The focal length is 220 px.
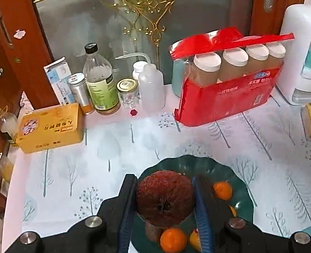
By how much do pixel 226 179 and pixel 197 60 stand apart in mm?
240

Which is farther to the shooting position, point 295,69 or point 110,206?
point 295,69

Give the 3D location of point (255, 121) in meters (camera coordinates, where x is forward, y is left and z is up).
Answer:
(0.536, -0.264, 0.013)

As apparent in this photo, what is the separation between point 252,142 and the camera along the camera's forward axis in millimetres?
493

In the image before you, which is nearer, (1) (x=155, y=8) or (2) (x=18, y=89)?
(1) (x=155, y=8)

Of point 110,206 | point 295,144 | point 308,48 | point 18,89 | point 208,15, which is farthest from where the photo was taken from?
point 18,89

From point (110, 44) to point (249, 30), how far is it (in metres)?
0.425

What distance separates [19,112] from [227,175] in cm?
177.8

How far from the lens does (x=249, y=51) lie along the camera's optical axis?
422 millimetres

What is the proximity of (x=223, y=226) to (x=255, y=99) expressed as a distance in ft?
1.716

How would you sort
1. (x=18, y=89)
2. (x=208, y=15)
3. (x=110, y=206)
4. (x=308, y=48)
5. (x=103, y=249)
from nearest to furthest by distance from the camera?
(x=103, y=249) → (x=110, y=206) → (x=308, y=48) → (x=208, y=15) → (x=18, y=89)

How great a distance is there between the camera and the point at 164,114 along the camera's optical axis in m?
0.573

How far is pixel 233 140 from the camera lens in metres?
0.502

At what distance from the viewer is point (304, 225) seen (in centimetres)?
34.0

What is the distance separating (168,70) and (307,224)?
1.838ft

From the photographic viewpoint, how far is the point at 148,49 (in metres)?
0.602

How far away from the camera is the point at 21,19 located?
16.87 inches

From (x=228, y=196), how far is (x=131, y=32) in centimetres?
47.4

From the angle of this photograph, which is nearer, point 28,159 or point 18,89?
point 28,159

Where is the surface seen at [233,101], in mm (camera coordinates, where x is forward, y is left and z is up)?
(495, -185, 60)

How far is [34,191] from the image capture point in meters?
0.442

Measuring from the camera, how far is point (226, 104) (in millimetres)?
496

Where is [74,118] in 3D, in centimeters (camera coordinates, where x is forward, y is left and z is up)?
(52.4, 20.2, 2.1)
